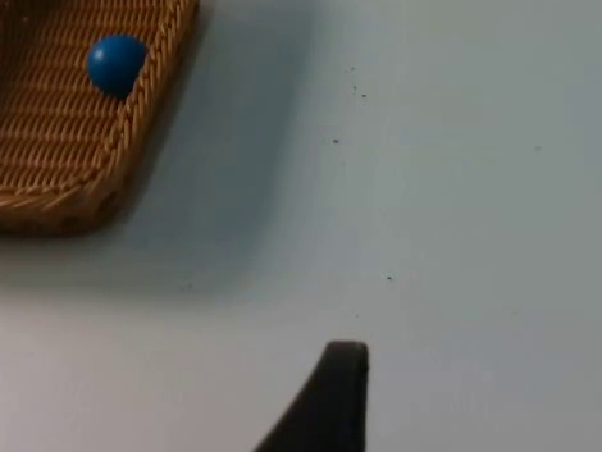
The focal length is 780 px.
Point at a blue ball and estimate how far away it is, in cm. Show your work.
Location: (115, 58)
Endpoints: (101, 90), (126, 35)
Size in pixels = sqrt((126 - 101)^2 + (90 - 35)^2) = 60 px
True size ≈ 4.1 cm
Depth = focal length * true size / size in pixels = 780 * 4.1 / 60 = 53.3 cm
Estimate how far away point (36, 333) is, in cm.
44.6
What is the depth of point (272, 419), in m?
0.406
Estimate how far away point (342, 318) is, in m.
0.444
